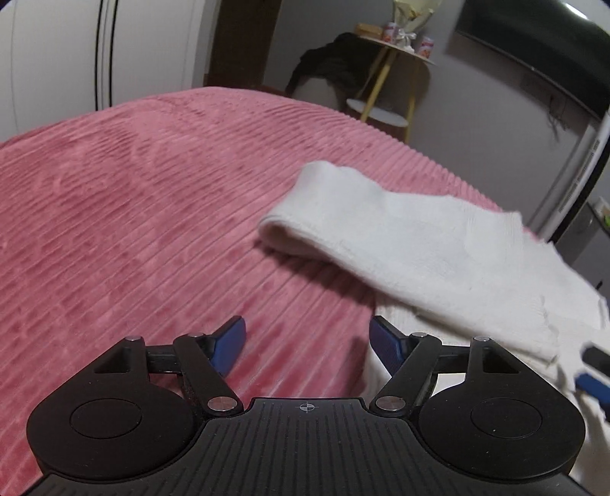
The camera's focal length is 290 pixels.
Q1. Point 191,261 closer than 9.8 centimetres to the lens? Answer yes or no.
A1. no

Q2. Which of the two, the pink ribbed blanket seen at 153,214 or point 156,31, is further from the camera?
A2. point 156,31

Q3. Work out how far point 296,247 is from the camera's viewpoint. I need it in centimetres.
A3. 20.0

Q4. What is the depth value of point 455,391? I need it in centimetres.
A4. 6.1

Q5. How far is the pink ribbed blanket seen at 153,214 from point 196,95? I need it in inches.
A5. 13.0

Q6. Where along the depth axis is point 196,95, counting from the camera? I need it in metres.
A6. 0.418

